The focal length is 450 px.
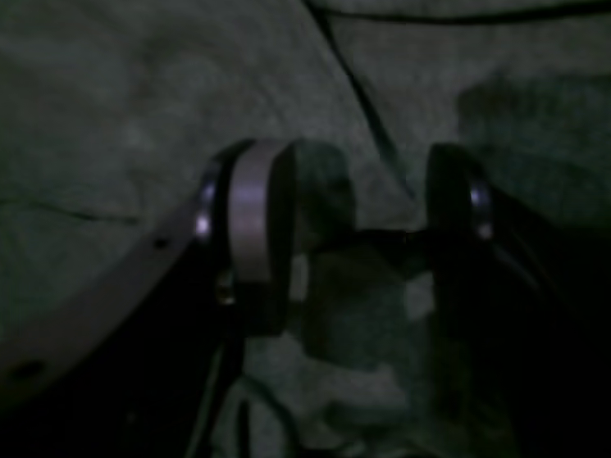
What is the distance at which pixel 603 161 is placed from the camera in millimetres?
94

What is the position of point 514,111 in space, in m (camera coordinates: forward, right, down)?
(0.101, 0.050, -0.028)

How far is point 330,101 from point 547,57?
5.4cm

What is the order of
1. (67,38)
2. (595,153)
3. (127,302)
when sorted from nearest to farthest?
1. (127,302)
2. (595,153)
3. (67,38)

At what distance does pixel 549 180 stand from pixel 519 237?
3.4 centimetres

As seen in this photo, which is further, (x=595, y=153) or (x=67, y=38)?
(x=67, y=38)

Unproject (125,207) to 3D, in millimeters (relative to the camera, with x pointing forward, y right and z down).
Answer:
(178, -67, -8)

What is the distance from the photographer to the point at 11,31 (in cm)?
17.5

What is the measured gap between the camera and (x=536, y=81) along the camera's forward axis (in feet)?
0.32

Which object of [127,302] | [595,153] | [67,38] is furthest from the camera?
[67,38]

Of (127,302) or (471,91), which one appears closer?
(127,302)

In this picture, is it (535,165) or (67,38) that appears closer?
(535,165)

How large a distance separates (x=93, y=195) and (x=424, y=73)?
0.449ft

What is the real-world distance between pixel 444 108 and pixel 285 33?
47 mm

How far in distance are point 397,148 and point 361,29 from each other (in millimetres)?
32

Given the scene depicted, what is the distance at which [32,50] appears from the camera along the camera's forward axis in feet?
0.57

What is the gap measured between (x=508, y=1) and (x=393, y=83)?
0.03 m

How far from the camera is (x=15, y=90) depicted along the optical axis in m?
0.19

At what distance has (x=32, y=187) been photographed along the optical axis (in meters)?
0.20

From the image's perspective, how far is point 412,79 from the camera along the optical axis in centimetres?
11.1

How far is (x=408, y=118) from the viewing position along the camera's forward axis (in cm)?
11.5

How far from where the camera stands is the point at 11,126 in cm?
19.6

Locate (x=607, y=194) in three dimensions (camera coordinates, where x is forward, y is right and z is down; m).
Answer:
(0.095, 0.069, -0.008)
